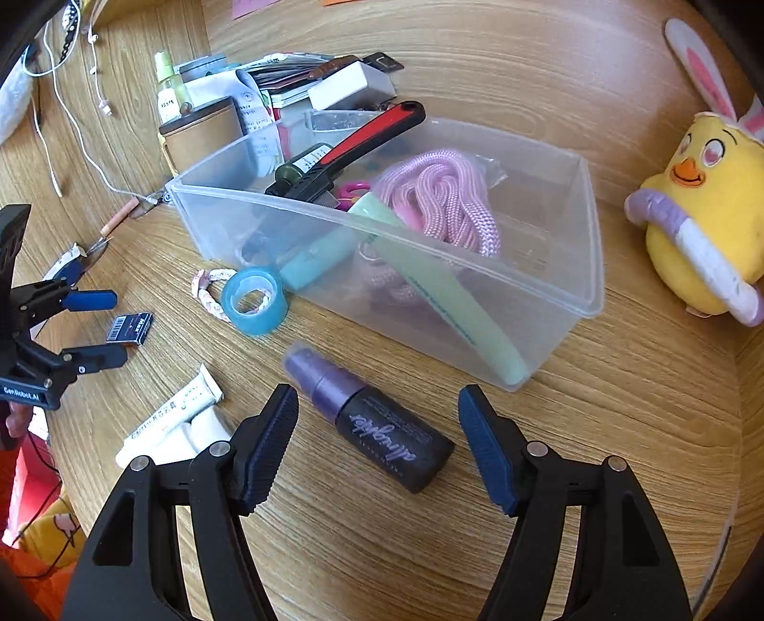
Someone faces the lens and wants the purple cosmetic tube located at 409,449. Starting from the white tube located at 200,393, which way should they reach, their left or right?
Left.
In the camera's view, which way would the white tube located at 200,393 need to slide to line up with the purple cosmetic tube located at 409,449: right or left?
Right.
